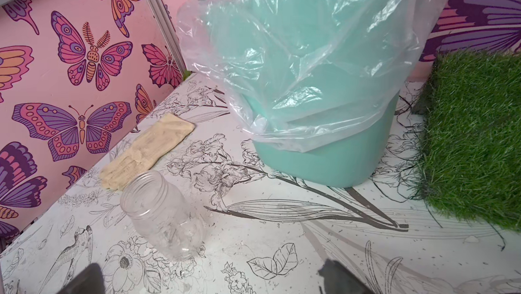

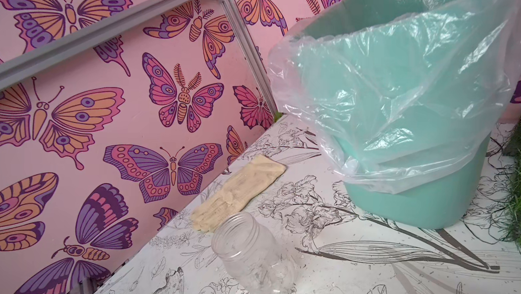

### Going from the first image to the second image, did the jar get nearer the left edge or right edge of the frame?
right edge

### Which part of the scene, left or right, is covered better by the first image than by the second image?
right

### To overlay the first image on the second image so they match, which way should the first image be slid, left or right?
right

